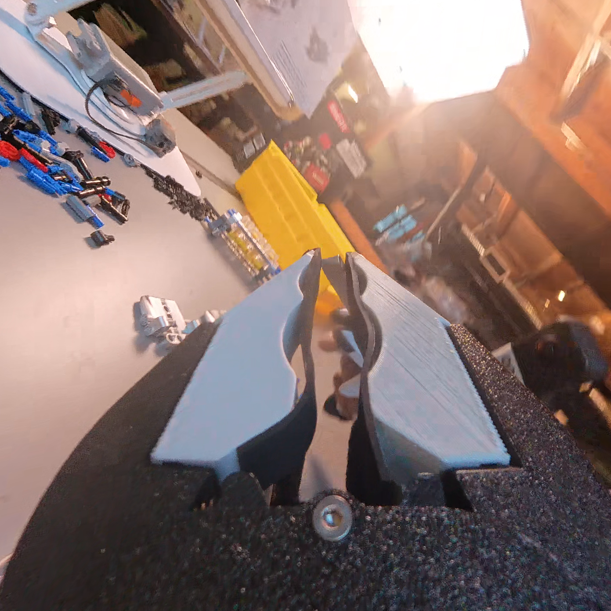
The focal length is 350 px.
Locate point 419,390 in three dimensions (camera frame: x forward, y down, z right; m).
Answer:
(0.076, 0.018, 0.025)

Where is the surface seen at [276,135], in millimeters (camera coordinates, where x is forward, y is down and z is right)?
(711, -345, -55)

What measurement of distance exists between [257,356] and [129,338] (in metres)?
0.166

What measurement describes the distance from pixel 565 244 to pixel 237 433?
16.219ft

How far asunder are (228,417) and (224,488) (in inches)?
0.59

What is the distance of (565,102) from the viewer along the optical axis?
3.181m

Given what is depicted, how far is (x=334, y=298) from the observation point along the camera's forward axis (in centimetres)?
56.2

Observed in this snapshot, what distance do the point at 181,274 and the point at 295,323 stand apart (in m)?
0.241

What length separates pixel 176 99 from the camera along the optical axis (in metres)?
0.442

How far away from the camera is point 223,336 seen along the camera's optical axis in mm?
95

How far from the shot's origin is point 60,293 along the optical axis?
202mm

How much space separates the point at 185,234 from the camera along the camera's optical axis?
370 millimetres

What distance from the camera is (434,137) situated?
15.532 feet

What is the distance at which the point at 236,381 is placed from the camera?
8.2cm

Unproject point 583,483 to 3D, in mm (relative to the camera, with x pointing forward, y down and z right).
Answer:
(58, 31, 48)

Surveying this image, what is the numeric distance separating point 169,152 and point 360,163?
1.550 feet

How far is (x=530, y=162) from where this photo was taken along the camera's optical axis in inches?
150.41

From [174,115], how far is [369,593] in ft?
2.214
